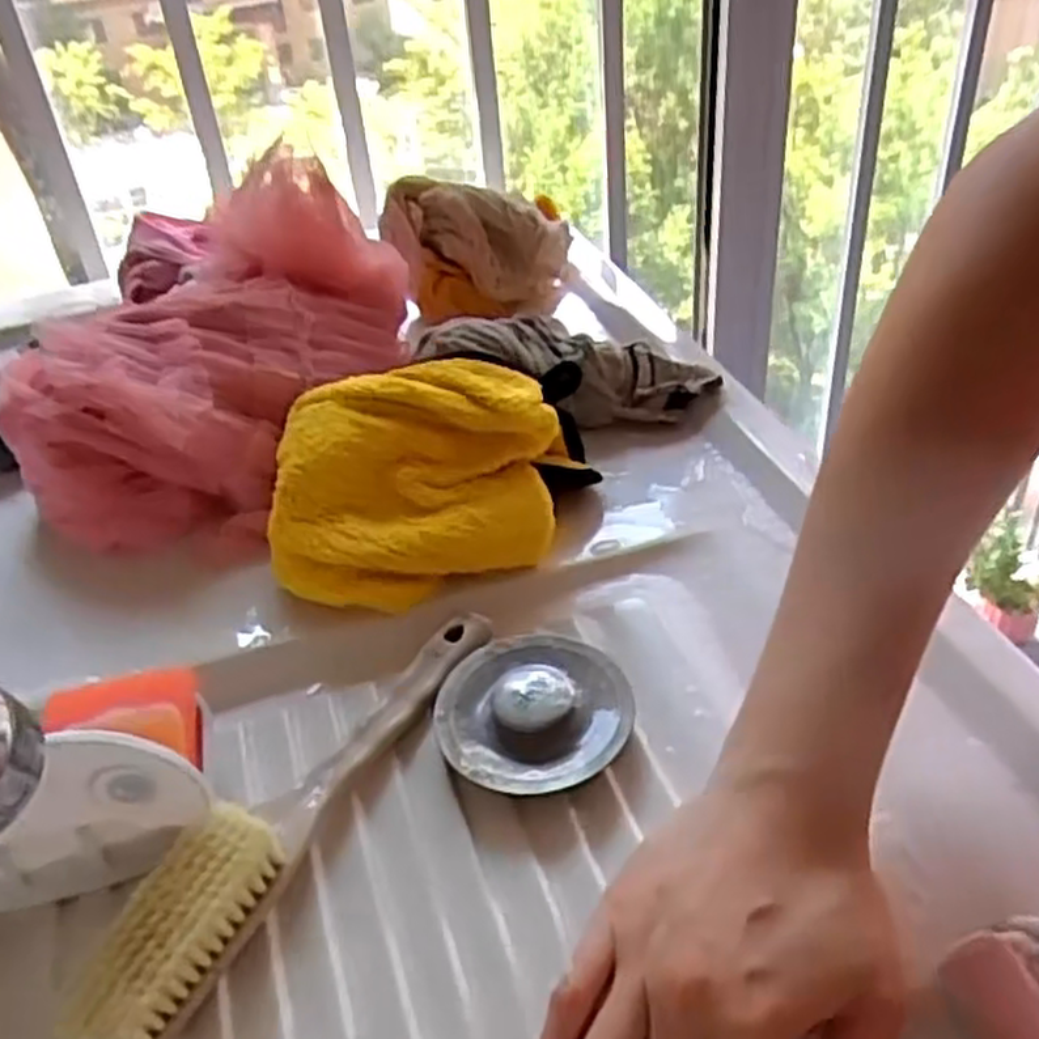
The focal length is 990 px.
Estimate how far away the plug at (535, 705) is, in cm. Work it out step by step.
Edge pixels: (433, 715), (635, 715)
True size: about 8.7 cm
Size in pixels = 635 - 433 = 202 px
Distance from the camera = focal length * true size / size in pixels = 990 * 8.7 / 202 = 42.6 cm
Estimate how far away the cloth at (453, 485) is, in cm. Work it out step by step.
Edge pixels: (275, 479), (599, 479)
True size: about 16.1 cm
Size in pixels = 599 - 275 = 324 px
Distance from the camera = focal length * true size / size in pixels = 990 * 16.1 / 324 = 49.2 cm
